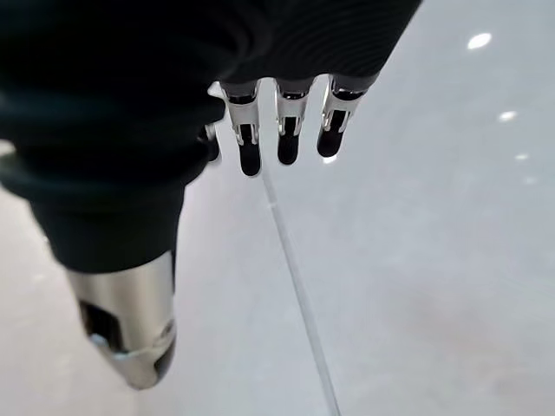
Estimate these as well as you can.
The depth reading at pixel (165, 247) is 3.2 in.
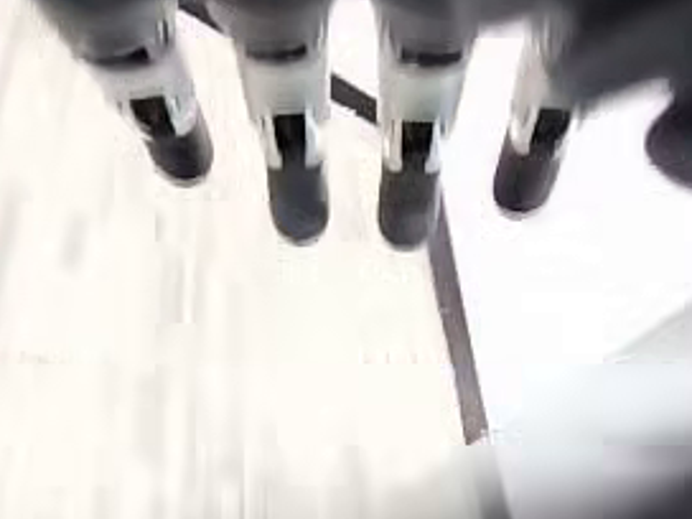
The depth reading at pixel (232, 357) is 33.4 in.
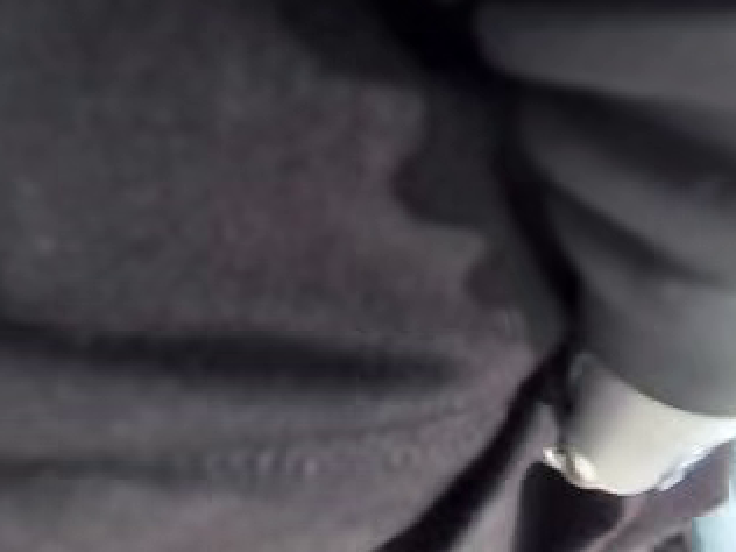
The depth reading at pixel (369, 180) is 2.9 in.
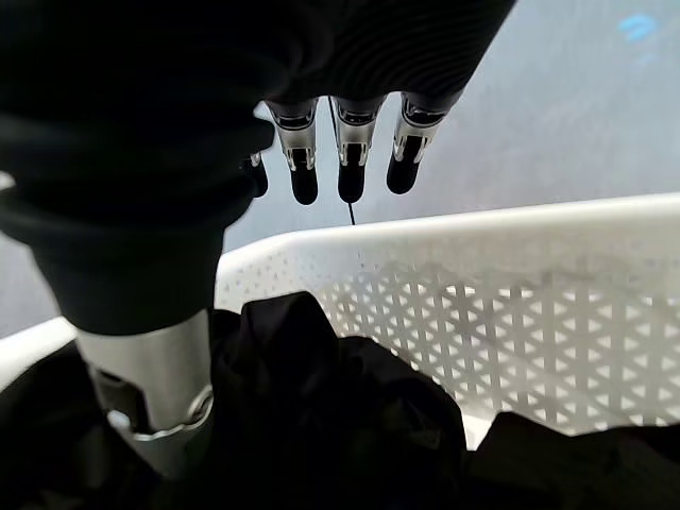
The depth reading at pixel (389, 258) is 9.4 in.
